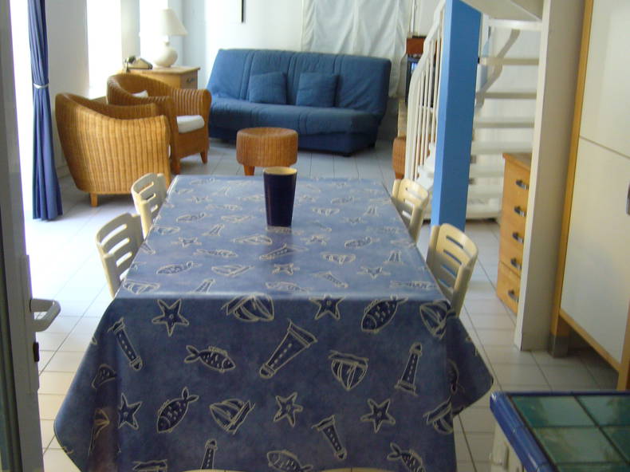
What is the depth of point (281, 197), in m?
2.73
